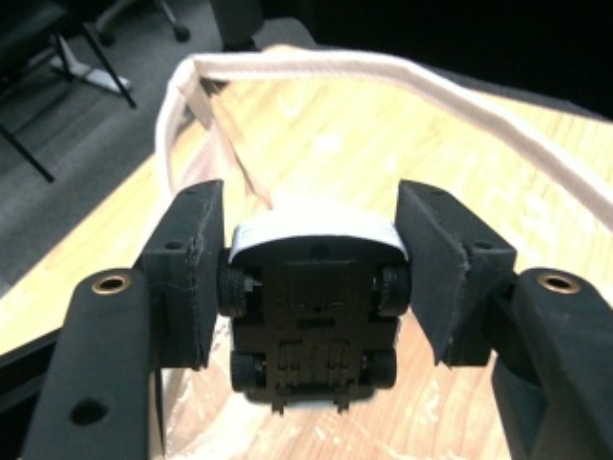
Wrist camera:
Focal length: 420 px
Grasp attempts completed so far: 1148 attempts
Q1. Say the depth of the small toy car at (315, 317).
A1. 0.103 meters

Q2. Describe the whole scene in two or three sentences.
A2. A black two-fingered gripper holds a small toy car with its dark underside and wheels facing the camera. Below it is a light wood-grain surface with a white-edged bag or container that has clear and mesh-like parts. In the background there is a dark grey floor with parts of chairs or furniture legs.

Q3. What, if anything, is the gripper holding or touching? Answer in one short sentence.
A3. The gripper is holding a small toy car between its fingers.

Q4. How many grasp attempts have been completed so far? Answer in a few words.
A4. 1148 attempts

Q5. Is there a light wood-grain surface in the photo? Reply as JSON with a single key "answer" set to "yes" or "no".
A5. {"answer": "yes"}

